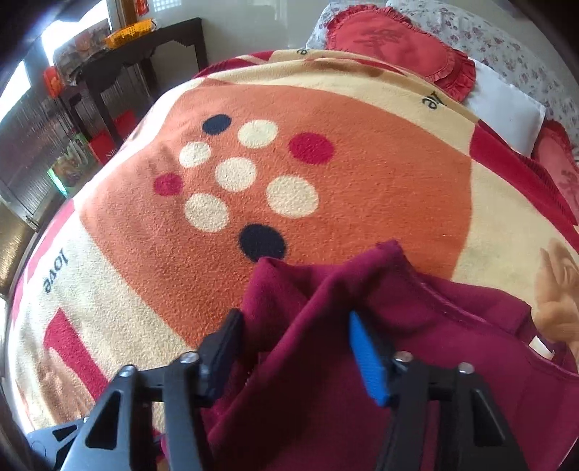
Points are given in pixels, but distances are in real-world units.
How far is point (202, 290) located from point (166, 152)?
0.505 feet

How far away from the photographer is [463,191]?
0.122 metres

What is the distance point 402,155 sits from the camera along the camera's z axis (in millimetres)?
138

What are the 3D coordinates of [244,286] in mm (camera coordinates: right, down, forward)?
(-30, 19, 139)

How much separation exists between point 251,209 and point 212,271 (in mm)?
51

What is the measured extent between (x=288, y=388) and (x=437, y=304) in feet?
0.287

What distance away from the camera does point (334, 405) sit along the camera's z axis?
89mm

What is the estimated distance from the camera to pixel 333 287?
0.323 feet

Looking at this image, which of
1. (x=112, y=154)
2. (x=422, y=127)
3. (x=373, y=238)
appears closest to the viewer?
(x=373, y=238)

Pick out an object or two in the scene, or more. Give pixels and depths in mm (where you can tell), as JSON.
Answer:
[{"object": "white label", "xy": [541, 346]}, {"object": "dark table", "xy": [145, 51]}, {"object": "blanket", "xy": [326, 163], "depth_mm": 146}, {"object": "garment", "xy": [326, 362], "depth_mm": 97}, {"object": "white pillow", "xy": [507, 109]}]

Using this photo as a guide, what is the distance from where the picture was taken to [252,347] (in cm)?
10.5

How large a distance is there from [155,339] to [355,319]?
0.423 ft

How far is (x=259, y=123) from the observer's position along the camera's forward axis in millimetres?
167

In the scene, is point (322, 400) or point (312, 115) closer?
point (322, 400)

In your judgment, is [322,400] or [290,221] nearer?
[322,400]

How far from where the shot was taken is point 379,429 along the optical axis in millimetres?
81

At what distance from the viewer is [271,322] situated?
4.35 inches

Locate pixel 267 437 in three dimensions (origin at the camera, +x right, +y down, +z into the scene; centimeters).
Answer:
(-1.1, 8.8, 8.2)
